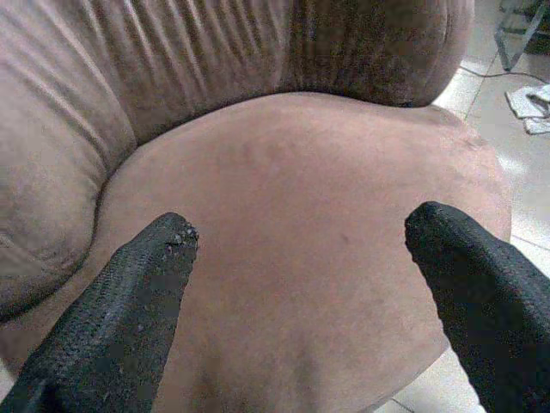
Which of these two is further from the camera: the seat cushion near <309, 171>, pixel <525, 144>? Pixel <525, 144>.
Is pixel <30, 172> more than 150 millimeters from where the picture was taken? Yes.
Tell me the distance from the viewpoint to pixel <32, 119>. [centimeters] 38.5 centimeters.
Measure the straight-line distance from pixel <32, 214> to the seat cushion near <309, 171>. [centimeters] 33.7 centimeters.
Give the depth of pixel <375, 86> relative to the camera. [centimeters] 68.9 centimeters.
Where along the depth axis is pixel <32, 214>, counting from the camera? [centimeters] 35.4 centimeters.
